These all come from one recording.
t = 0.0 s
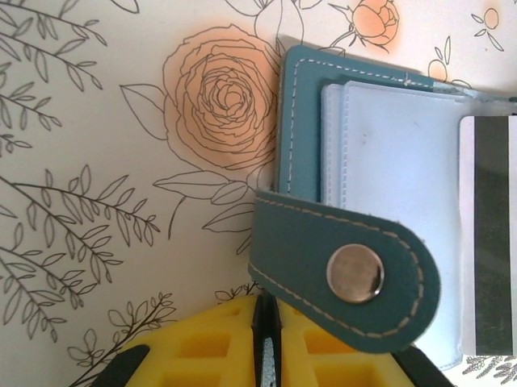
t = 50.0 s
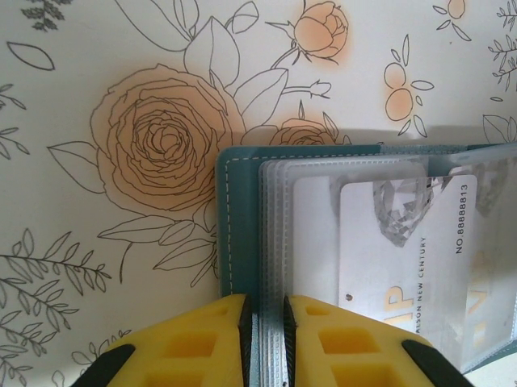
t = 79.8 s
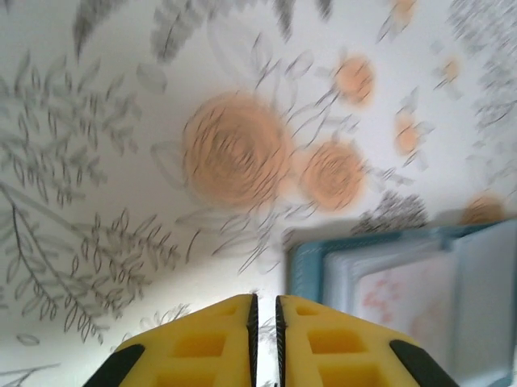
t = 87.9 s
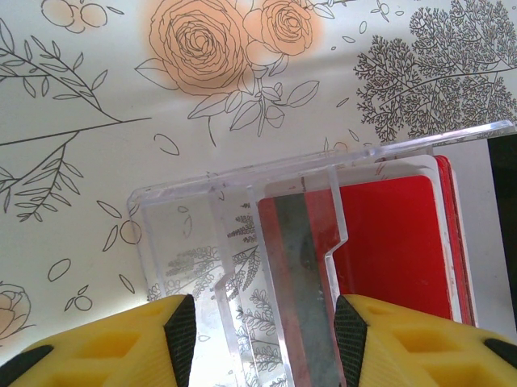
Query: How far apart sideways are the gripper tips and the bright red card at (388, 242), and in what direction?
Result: 4 centimetres right.
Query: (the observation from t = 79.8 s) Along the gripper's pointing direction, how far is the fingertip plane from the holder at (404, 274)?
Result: 3 centimetres.
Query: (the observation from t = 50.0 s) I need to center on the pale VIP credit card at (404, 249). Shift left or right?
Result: Right.
